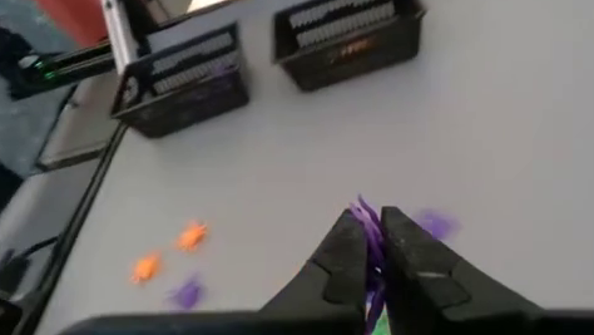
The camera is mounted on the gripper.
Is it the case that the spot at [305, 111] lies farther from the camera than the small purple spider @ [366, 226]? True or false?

true

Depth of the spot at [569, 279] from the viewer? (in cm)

roughly 22.4cm

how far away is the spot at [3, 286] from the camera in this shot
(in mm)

roughly 355mm

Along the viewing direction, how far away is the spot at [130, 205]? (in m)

roughly 0.412m

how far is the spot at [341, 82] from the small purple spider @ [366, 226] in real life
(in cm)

roughly 34.7cm

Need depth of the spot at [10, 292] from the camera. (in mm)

roughly 360mm

